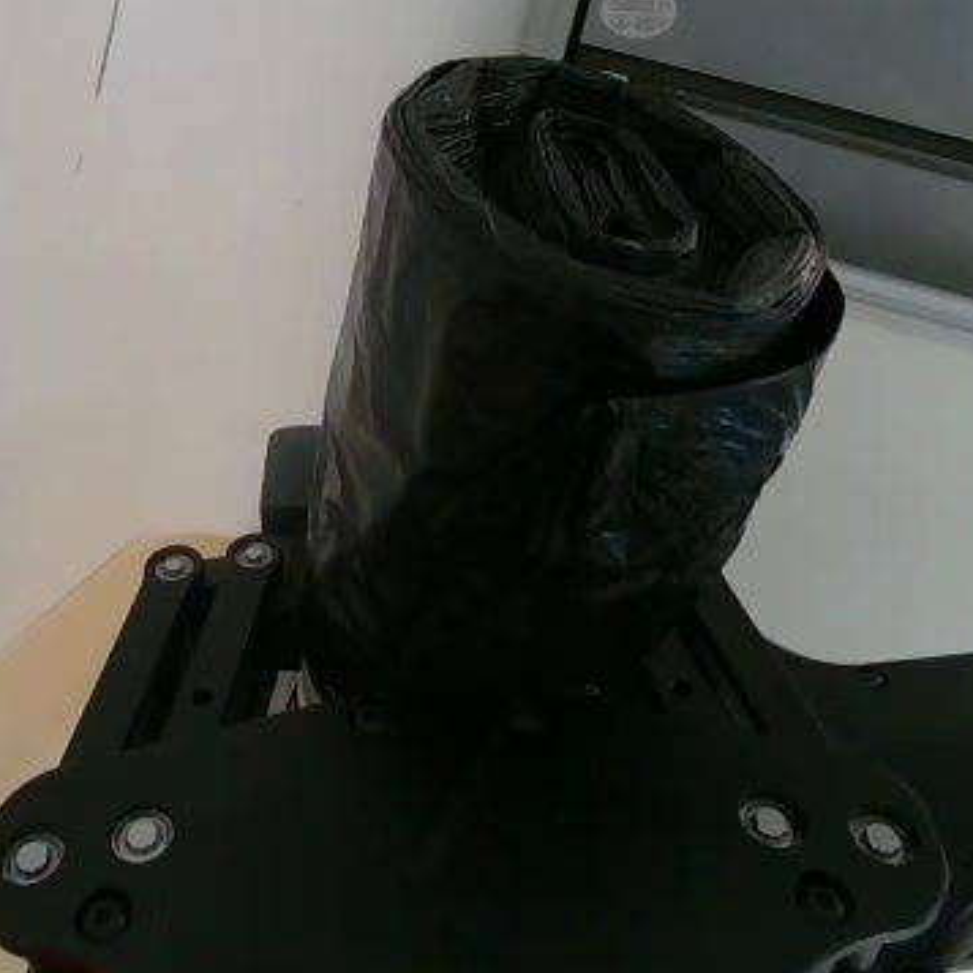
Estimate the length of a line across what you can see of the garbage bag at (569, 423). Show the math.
True size ≈ 7.8 cm
Endpoints: (512, 697), (639, 89)
Size in pixels = √((639 − 512)² + (697 − 89)²) = 621 px
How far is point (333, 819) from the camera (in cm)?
11.7
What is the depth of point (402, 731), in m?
0.128
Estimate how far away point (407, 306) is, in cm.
11.4
